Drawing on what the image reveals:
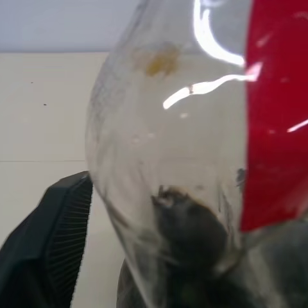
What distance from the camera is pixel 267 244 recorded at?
0.349ft

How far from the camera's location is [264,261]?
9.4 cm

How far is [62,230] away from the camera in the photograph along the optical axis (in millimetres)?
67

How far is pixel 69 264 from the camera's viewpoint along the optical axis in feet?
0.23

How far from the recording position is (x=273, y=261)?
0.10 m

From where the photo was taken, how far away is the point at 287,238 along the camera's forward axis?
0.386 feet

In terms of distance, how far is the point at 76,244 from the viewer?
0.08m

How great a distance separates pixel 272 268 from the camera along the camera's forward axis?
9.5 centimetres
